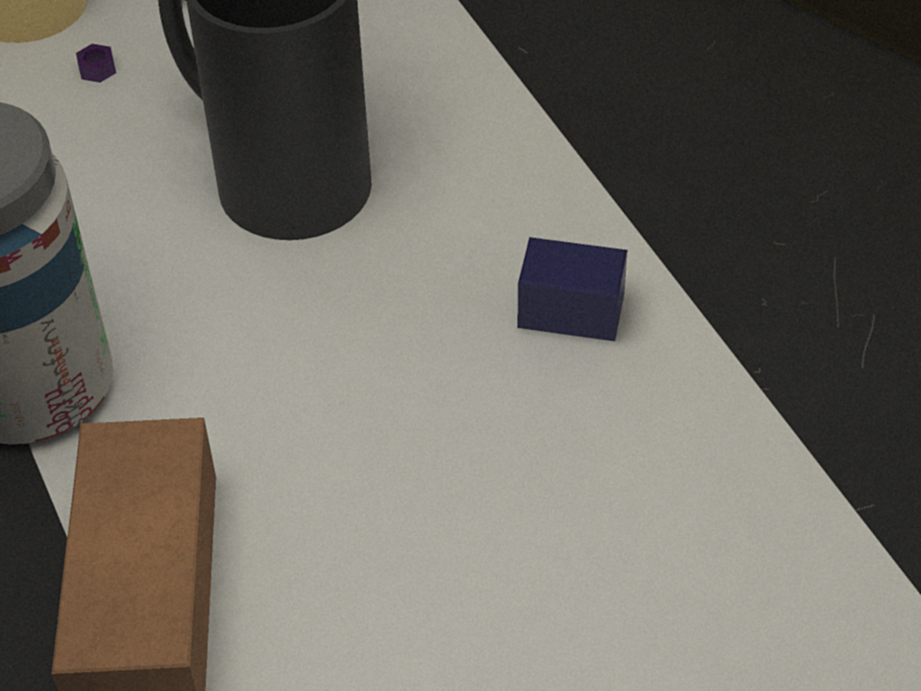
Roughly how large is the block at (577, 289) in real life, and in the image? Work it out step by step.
Actual span ≈ 4.1 cm
Opposite edges: (518, 281), (623, 296)
Span in the image = √((623 − 518)² + (296 − 281)²) = 106 px
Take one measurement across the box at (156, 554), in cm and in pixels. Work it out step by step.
Actual span ≈ 5.2 cm
Opposite edges: (66, 550), (212, 558)
Span in the image = √((212 − 66)² + (558 − 550)²) = 146 px
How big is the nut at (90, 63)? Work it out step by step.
Actual span ≈ 1.6 cm
Opposite edges: (78, 66), (112, 59)
Span in the image = √((112 − 78)² + (66 − 59)²) = 35 px
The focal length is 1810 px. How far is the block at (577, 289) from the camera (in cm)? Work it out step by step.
Distance from the camera = focal length × actual span ÷ span in the image = 1810 × 4.1 ÷ 106 = 70.0 cm
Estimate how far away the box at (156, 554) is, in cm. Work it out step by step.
Distance from the camera = focal length × actual span ÷ span in the image = 1810 × 5.2 ÷ 146 = 64.5 cm
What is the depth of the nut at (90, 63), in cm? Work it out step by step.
Distance from the camera = focal length × actual span ÷ span in the image = 1810 × 1.6 ÷ 35 = 82.7 cm
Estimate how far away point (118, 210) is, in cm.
76.4
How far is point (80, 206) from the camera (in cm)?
76.6
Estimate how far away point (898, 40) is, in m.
0.812
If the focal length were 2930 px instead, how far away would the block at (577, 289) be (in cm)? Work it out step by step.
Distance from the camera = focal length × actual span ÷ span in the image = 2930 × 4.1 ÷ 106 = 113.3 cm
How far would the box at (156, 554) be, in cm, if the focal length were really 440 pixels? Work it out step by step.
Distance from the camera = focal length × actual span ÷ span in the image = 440 × 5.2 ÷ 146 = 15.7 cm
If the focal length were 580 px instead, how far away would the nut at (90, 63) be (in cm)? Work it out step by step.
Distance from the camera = focal length × actual span ÷ span in the image = 580 × 1.6 ÷ 35 = 26.5 cm
